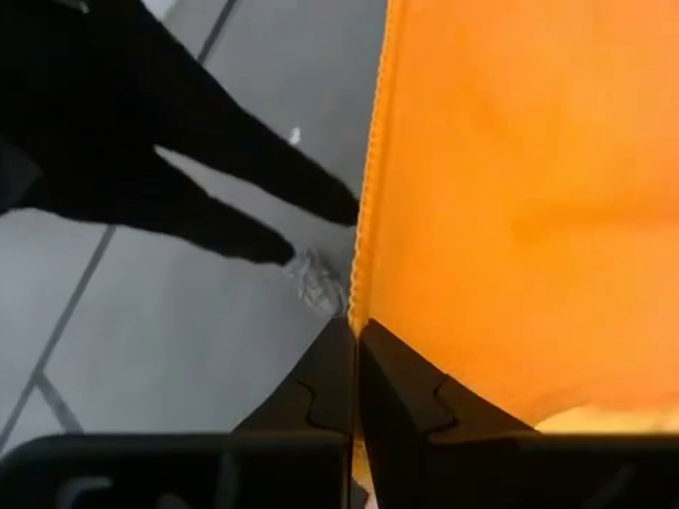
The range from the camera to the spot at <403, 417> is 7 cm.
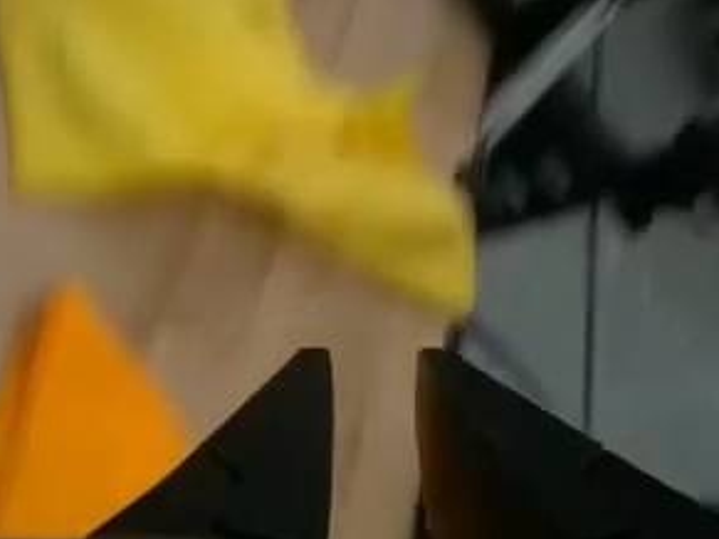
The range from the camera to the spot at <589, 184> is 82 cm.
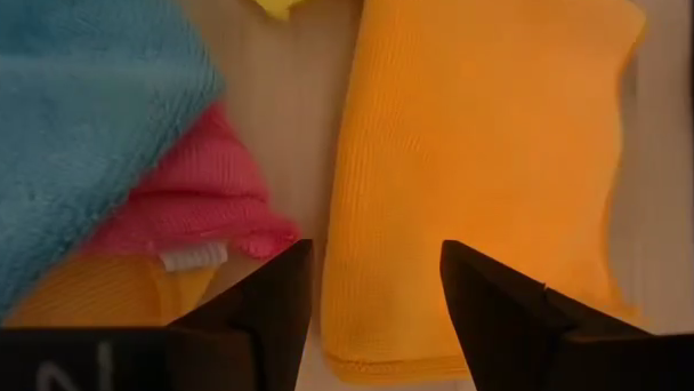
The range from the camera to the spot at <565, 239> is 18 cm.
